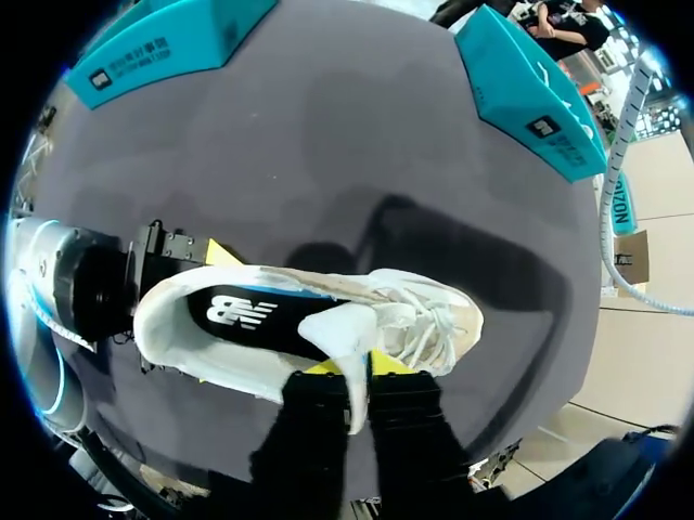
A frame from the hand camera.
Is the camera more than 10 centimetres away from pixel 274,121? True or false?
Answer: True.
How far back from the lens is pixel 426,425 (cm)?
Answer: Roughly 6.5 centimetres.
Guess how far pixel 375,159 is from the lens. (Unit: cm)
Answer: 23.6 centimetres, roughly.
I'd like the distance from the camera to pixel 395,99. (Unit: cm)
Answer: About 24.4 centimetres.
Measure how far pixel 413,202 and pixel 257,388 are from each other. (Unit: cm)
Answer: I get 23.4 centimetres.
Is pixel 279,98 more remote from the camera than pixel 257,388? True or false?
Answer: True.
Does pixel 413,202 lie beyond 10 centimetres of the camera? True or false?
Answer: True.
